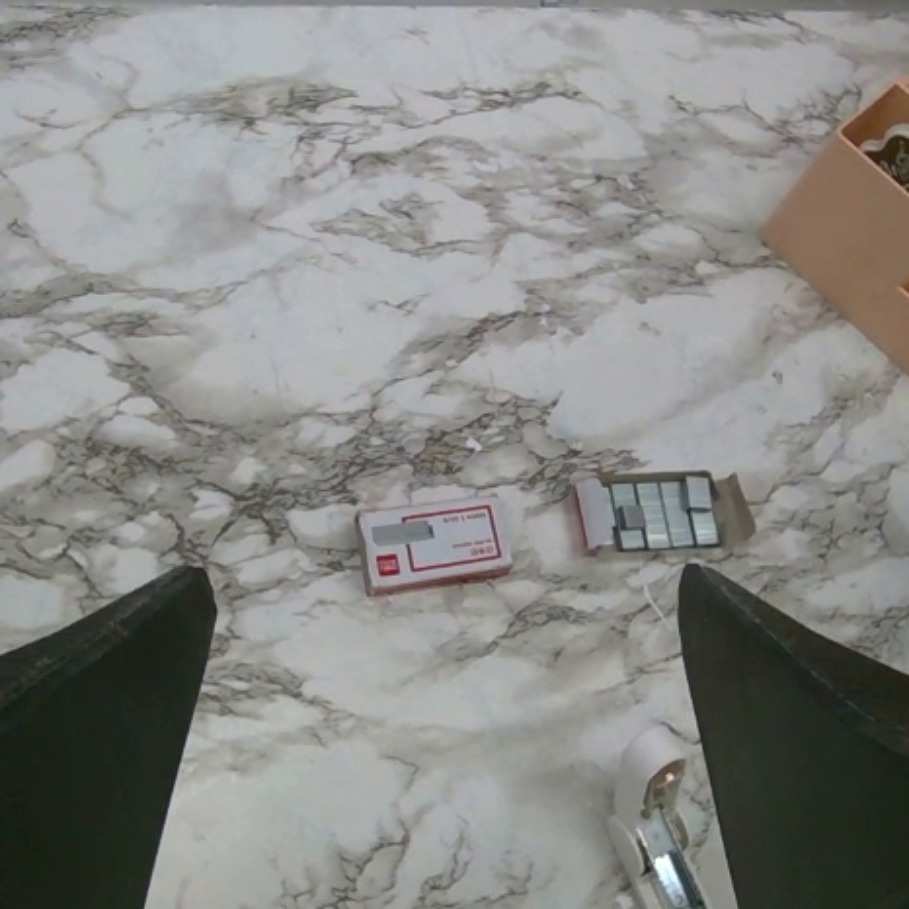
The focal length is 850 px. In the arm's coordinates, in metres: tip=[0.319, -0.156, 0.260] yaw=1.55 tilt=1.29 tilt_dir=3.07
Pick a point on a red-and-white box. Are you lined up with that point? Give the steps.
Red-and-white box: at (434, 541)
Spot straight below the gripper: (359, 744)
Error right in the picture ≈ 0.029 m
Error up in the picture ≈ 0.089 m
Picture right, in the arm's axes = (cos(yaw), sin(yaw)) = (cos(1.55), sin(1.55)) = (0.021, 1.000)
Picture up, in the arm's axes = (-sin(yaw), cos(yaw)) = (-1.000, 0.021)
Move = error right · picture right + error up · picture up = 0.029 · (0.021, 1.000) + 0.089 · (-1.000, 0.021) = (-0.088, 0.031) m
New position = tip + move = (0.319, -0.156) + (-0.088, 0.031) = (0.231, -0.125) m
Length of the move = √((-0.088)² + 0.031²) = 0.093 m
Lined up (within 0.02 m)? 0.093 ≥ 0.02, so no
